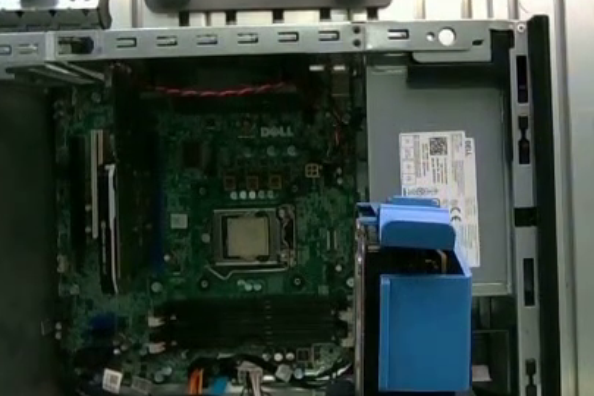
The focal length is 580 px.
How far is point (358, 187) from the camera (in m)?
0.469
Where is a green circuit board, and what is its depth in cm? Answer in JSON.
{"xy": [206, 210], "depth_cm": 46.5}
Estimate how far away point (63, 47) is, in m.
0.313
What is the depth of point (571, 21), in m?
0.491
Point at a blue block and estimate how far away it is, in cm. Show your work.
Position in the image: (423, 307)
Endpoints: (424, 392), (426, 275)
Size in pixels = √((426 - 424)² + (392 - 275)²) = 117 px
Actual size ≈ 2.6 cm
Distance from the camera = focal length · actual size / size in pixels = 580 · 2.6 / 117 = 12.9 cm
